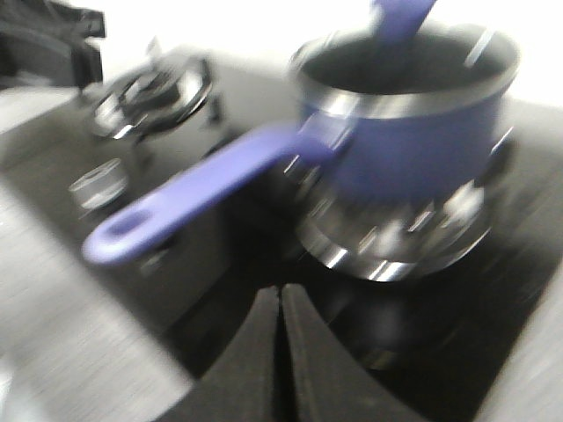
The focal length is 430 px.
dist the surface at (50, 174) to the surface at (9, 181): 2 inches
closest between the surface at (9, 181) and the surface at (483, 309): The surface at (483, 309)
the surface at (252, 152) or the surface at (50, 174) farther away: The surface at (50, 174)
